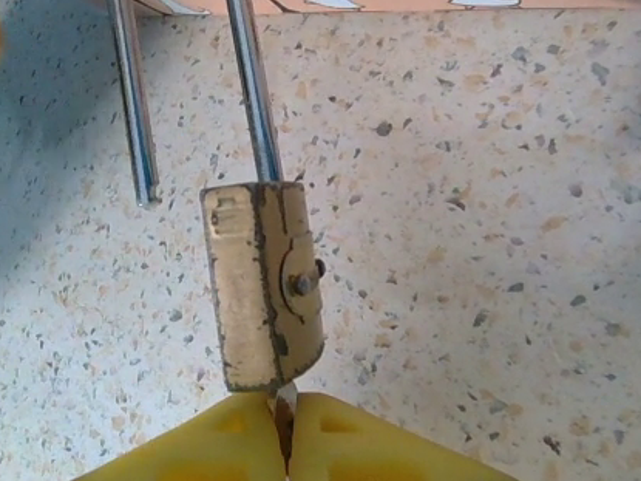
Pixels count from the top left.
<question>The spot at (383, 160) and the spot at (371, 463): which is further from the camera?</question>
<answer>the spot at (383, 160)</answer>
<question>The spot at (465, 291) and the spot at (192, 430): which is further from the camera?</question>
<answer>the spot at (465, 291)</answer>
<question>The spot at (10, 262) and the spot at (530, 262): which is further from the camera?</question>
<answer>the spot at (10, 262)</answer>
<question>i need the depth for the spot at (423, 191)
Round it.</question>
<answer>roughly 12 cm</answer>
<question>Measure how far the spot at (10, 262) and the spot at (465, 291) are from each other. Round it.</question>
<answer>roughly 17 cm</answer>
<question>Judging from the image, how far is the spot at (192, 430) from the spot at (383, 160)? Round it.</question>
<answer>roughly 7 cm</answer>
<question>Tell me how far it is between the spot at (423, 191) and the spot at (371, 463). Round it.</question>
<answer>roughly 6 cm</answer>
